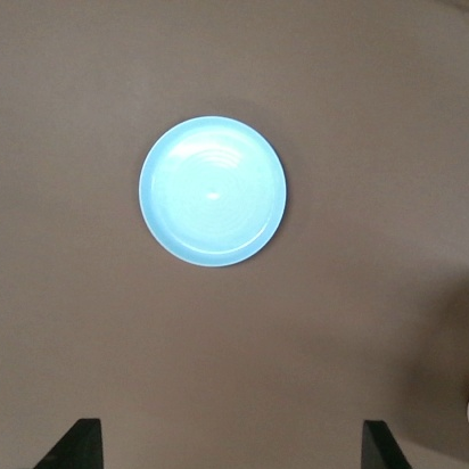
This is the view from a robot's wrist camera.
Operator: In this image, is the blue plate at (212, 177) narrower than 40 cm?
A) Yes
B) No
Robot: A) Yes
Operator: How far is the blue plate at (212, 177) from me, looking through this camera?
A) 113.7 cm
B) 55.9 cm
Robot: B) 55.9 cm
